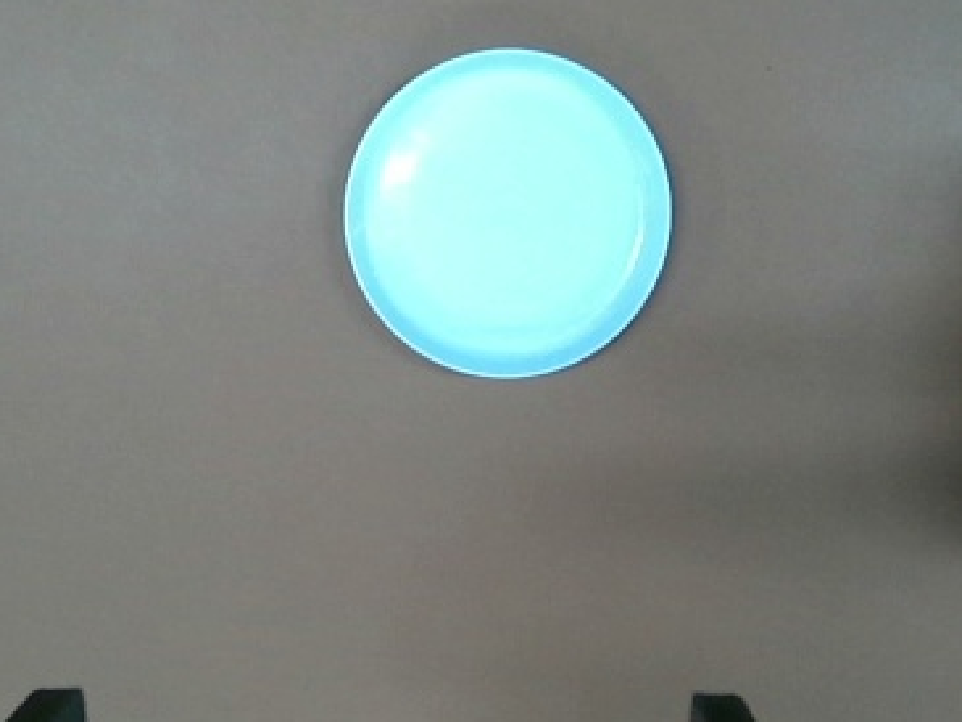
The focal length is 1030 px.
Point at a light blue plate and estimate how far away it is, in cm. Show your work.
Pixel: (509, 188)
Edge pixels: (508, 51), (508, 378)
Size in pixels = 378 - 51 = 327 px
Real size ≈ 18.5 cm
Distance = focal length * real size / size in pixels = 1030 * 18.5 / 327 = 58.3 cm
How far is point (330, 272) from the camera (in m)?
0.606
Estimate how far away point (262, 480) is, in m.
0.626
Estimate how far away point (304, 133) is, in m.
0.595
